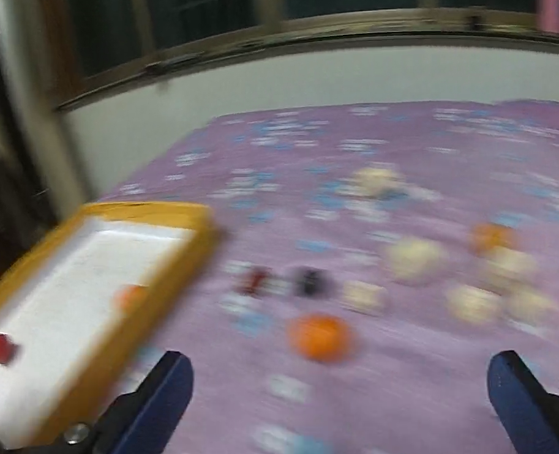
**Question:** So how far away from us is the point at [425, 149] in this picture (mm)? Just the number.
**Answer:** 483

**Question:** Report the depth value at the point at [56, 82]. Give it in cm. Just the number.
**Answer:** 170.8

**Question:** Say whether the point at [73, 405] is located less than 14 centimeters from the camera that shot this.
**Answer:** No

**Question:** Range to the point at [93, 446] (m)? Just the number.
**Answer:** 0.065

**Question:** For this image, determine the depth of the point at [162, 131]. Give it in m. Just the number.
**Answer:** 1.671

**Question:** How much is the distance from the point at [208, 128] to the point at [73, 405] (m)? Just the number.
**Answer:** 0.633

